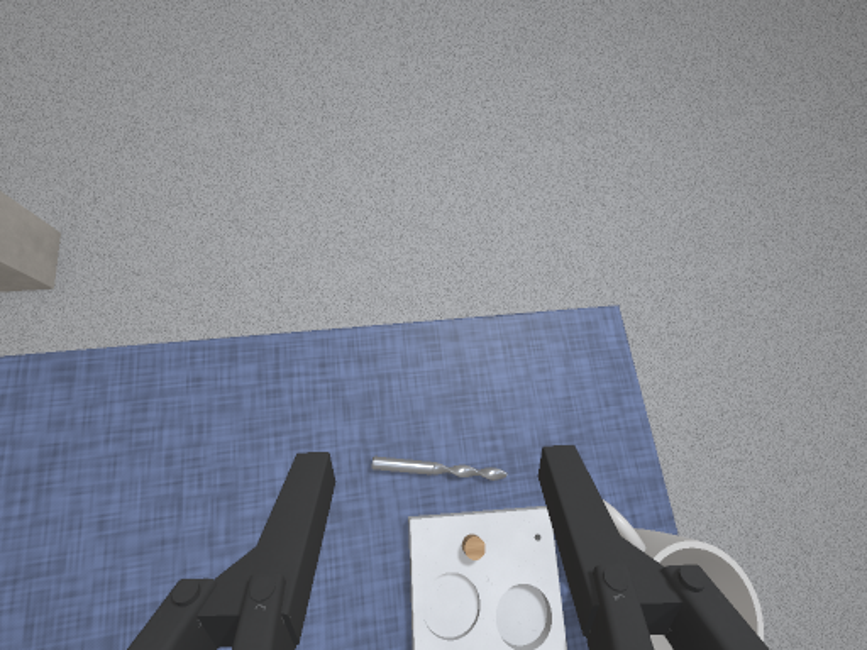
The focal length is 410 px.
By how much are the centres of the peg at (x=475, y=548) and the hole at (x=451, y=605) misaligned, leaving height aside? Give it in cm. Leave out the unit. 4.2
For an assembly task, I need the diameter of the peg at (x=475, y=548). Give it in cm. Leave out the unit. 1.6
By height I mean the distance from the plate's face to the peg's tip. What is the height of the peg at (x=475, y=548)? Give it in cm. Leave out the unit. 1.0
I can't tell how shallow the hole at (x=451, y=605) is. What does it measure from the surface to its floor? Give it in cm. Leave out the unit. 0.5
